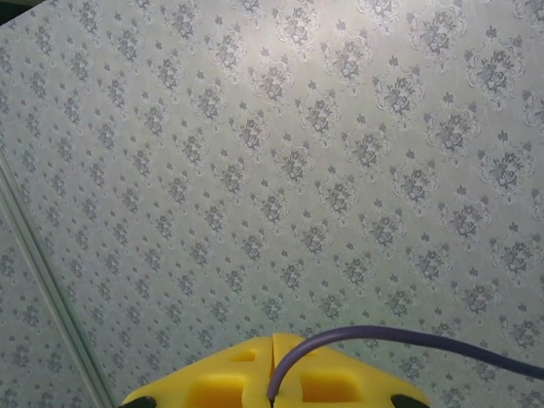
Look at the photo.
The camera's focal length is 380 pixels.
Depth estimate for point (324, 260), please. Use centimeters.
64 centimeters
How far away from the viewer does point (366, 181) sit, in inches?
23 inches
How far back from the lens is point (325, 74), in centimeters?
55 centimeters
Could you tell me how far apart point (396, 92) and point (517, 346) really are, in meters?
0.43 meters
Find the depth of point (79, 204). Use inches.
31 inches
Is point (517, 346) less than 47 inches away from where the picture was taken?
yep
